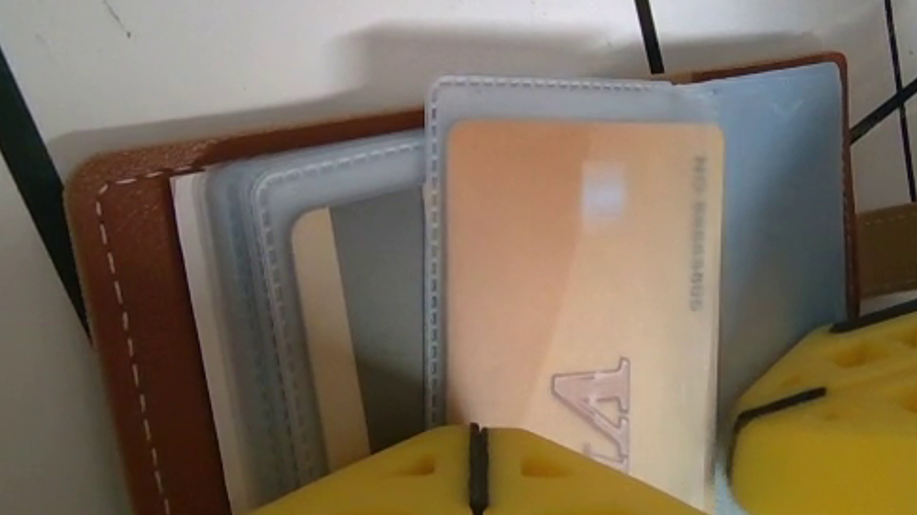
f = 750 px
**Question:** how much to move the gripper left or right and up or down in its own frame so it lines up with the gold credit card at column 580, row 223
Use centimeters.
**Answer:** 1.4 centimeters right and 2.3 centimeters up

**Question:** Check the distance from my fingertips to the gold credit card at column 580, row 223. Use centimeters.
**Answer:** 3.5 centimeters

